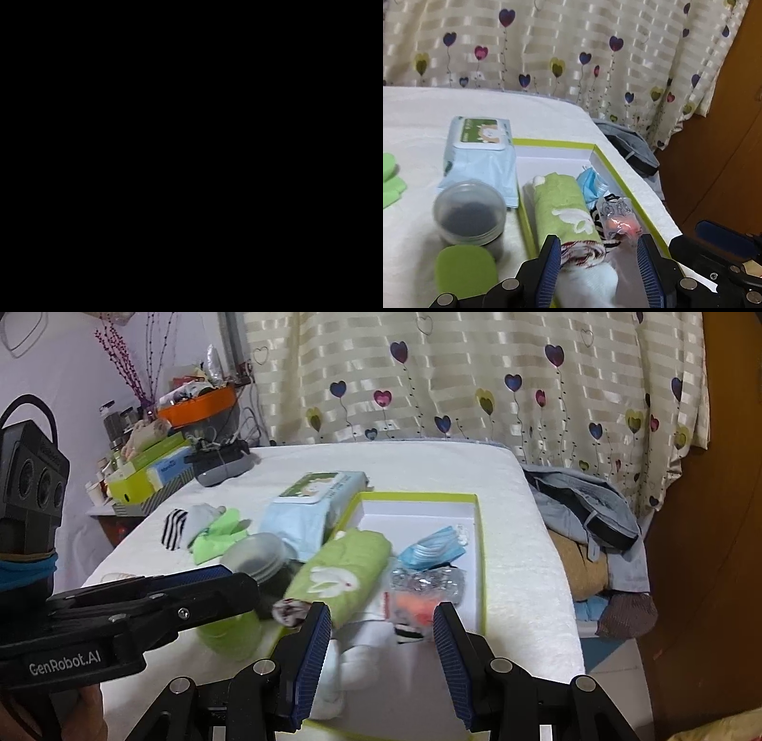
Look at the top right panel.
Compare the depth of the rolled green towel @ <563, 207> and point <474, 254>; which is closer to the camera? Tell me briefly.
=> Point <474, 254> is closer.
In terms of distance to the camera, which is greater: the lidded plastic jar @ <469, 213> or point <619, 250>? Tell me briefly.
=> The more distant is point <619, 250>.
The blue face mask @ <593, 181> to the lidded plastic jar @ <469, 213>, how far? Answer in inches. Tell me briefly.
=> Looks like 6.7 inches.
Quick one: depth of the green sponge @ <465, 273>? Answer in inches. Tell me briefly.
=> 5.1 inches, roughly.
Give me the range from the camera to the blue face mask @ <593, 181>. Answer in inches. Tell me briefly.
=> It's about 11.8 inches away.
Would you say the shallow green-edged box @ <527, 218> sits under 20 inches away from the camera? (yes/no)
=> Yes
